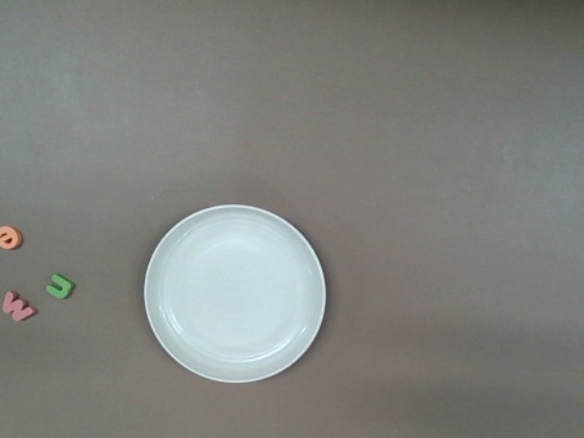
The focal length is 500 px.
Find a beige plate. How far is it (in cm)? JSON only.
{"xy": [167, 330], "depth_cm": 56.4}
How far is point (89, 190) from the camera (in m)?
0.552
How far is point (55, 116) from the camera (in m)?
0.539
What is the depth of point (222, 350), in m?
0.576
